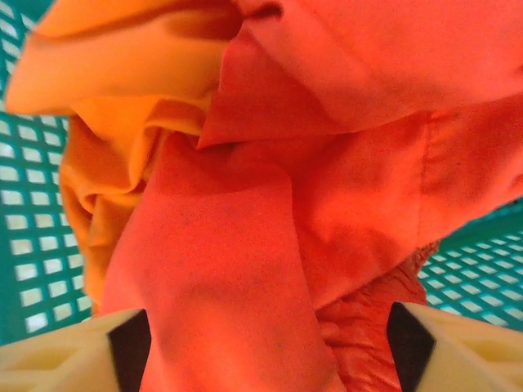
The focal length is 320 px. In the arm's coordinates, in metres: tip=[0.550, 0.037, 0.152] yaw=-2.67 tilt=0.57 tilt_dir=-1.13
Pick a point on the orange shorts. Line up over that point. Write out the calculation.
Orange shorts: at (270, 205)
Going straight down, the gripper lands at: (269, 314)
Offset right in the picture: about 0.001 m
Offset up in the picture: about 0.038 m
Picture right, in the arm's axes = (cos(yaw), sin(yaw)) = (cos(-2.67), sin(-2.67)) = (-0.891, -0.454)
Picture up, in the arm's axes = (-sin(yaw), cos(yaw)) = (0.454, -0.891)
Move = offset right * picture right + offset up * picture up = 0.001 * (-0.891, -0.454) + 0.038 * (0.454, -0.891) = (0.016, -0.034) m
Target = tip + move = (0.550, 0.037) + (0.016, -0.034) = (0.566, 0.003) m
Distance to move = sqrt(0.016^2 + (-0.034)^2) = 0.038 m
Already lined up (within 0.02 m)? 0.038 >= 0.02, so no
